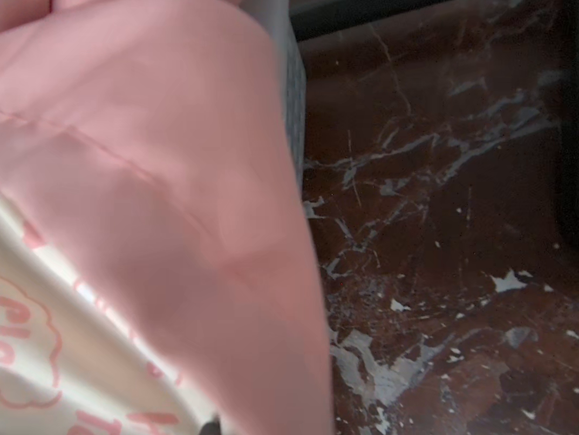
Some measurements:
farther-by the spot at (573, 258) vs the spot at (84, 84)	0.092 m
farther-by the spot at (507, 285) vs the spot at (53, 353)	0.085 m
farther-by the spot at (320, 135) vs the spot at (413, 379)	0.036 m
